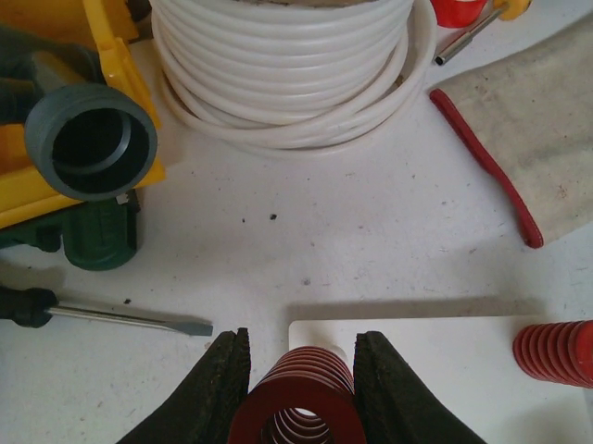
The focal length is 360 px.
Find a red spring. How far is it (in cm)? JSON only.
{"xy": [552, 351], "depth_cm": 16.8}
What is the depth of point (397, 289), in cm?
22.5
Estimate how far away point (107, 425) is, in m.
0.211
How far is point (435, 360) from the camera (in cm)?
20.5
